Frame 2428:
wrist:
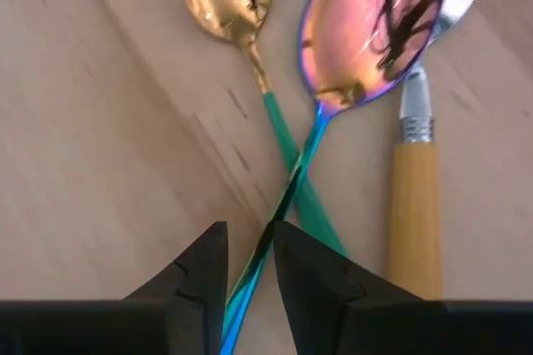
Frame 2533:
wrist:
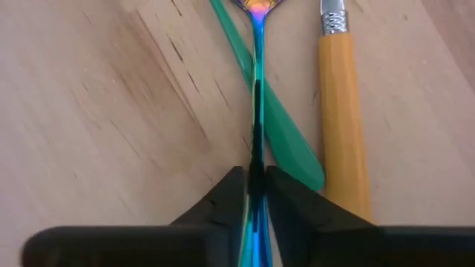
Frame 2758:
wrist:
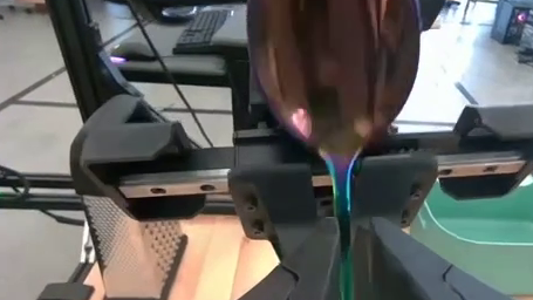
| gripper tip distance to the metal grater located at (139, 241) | 39.0 centimetres |
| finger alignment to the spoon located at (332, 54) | left 0.8 centimetres and up 4.9 centimetres |
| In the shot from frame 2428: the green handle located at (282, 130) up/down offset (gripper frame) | up 3.0 centimetres |
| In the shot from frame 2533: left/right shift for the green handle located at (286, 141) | right 0.9 centimetres |
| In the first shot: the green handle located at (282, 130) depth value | 12.2 centimetres |
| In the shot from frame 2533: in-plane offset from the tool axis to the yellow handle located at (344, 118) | right 2.8 centimetres and up 3.1 centimetres |
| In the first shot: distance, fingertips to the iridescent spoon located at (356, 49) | 7.4 centimetres |
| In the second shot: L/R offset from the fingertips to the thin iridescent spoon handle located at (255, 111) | left 0.3 centimetres |
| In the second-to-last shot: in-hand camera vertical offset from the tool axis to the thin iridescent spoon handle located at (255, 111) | up 3.2 centimetres |
